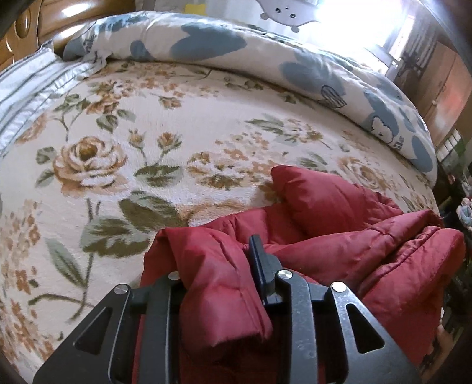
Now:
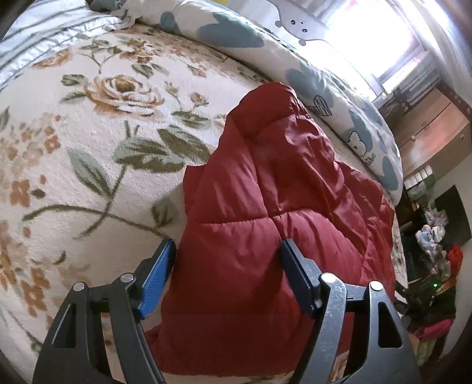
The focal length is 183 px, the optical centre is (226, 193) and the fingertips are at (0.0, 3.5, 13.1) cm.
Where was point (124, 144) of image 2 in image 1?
[88, 228]
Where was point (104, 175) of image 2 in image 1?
[76, 265]
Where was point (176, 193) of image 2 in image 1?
[142, 278]
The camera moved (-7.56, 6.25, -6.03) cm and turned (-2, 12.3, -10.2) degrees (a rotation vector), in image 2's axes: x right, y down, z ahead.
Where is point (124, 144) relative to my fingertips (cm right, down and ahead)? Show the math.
In image 1: (88, 228)
Lens distortion: too large to triangulate
Depth ≈ 18.8 cm
Right of the camera ≈ -12.2 cm
Down from the camera ≈ -5.9 cm
From the fingertips = (right, down, depth) − fingertips = (-12.2, -5.9, 18.8) − (0.0, 3.5, 13.1) = (-12.2, -9.4, 5.7) cm
Is that point where the fingertips would close? no
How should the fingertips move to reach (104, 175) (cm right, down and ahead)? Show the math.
In image 1: (76, 265)
Lens distortion: too large to triangulate
Depth ≈ 16.2 cm
Right of the camera ≈ -13.0 cm
Down from the camera ≈ -1.9 cm
From the fingertips = (right, down, depth) − fingertips = (-13.0, -1.9, 16.2) − (0.0, 3.5, 13.1) = (-13.0, -5.4, 3.1) cm
Is that point where the fingertips would close? no
